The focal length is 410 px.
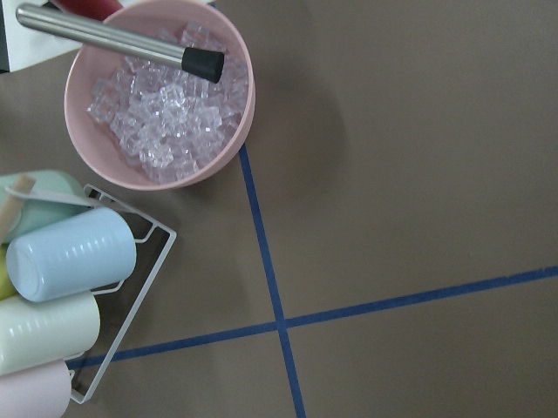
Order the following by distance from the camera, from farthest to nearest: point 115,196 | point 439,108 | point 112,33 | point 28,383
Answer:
point 115,196
point 439,108
point 112,33
point 28,383

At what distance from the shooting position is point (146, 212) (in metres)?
0.479

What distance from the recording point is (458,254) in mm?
409

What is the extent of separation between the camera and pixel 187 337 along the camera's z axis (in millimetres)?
456

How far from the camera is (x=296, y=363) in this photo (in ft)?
1.414

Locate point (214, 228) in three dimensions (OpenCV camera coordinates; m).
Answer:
(-0.074, 0.020, 0.461)

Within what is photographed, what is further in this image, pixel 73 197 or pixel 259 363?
pixel 259 363

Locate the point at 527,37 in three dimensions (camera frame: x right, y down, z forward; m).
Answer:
(0.255, -0.179, 0.416)

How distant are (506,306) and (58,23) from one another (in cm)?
51.5

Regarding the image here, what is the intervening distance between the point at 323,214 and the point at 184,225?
160mm

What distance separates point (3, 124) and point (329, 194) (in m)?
0.438

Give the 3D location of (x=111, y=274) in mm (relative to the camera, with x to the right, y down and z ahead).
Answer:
(-153, 58, 370)

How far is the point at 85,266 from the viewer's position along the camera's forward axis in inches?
13.64

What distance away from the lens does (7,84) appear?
1.759 ft

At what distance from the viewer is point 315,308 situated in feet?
1.417

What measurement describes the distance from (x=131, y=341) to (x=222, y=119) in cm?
27.6

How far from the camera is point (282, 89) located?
1.513 feet

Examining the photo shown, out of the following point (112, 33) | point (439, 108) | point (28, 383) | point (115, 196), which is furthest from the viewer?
point (115, 196)

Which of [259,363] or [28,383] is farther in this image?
[259,363]

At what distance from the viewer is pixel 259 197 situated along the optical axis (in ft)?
1.492

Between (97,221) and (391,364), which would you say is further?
(391,364)

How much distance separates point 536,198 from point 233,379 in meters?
0.365

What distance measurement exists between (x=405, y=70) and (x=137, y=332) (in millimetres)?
419
